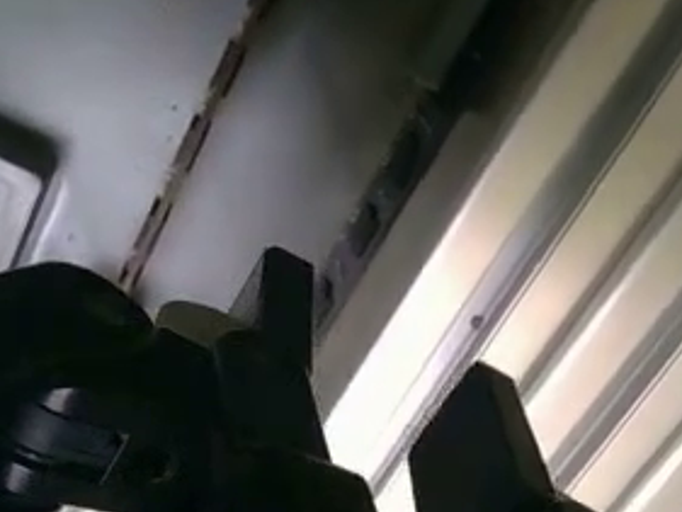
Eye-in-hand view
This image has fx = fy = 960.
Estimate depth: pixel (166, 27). roughly 18.0 centimeters
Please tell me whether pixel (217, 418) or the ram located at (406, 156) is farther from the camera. the ram located at (406, 156)
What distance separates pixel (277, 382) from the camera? roughly 10.7 centimeters
